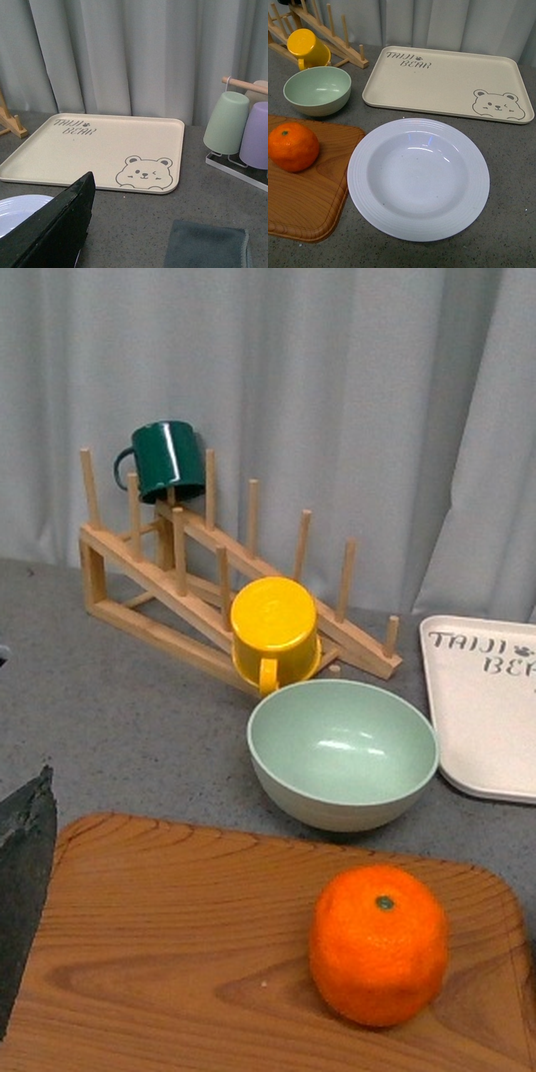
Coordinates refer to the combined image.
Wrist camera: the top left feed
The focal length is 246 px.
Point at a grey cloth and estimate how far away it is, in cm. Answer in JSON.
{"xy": [207, 245], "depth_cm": 36.0}
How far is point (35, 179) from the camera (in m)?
0.49
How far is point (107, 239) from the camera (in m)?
0.38
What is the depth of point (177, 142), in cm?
61.2
